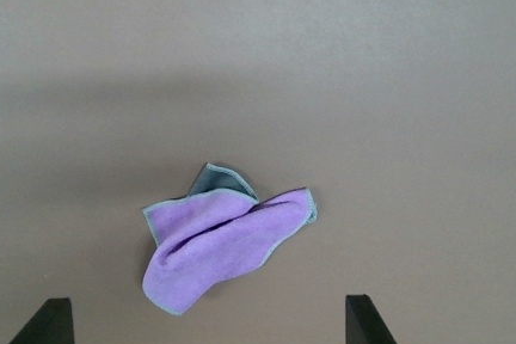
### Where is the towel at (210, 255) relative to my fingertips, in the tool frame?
left by 19 mm, down by 106 mm, forward by 316 mm

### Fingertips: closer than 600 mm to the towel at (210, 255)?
yes

